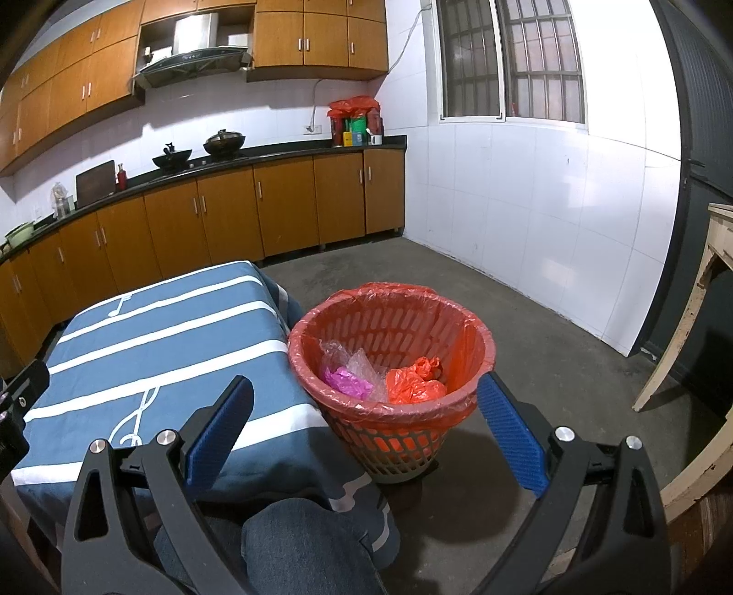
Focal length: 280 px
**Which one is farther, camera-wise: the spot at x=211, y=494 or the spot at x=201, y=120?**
spot at x=201, y=120

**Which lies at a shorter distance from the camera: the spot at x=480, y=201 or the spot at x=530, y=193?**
spot at x=530, y=193

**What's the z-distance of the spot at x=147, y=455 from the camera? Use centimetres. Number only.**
5.4

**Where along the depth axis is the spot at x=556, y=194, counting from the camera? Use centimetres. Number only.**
106.4

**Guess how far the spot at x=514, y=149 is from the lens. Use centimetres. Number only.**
119.1

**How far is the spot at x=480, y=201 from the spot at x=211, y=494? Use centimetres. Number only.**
174.6

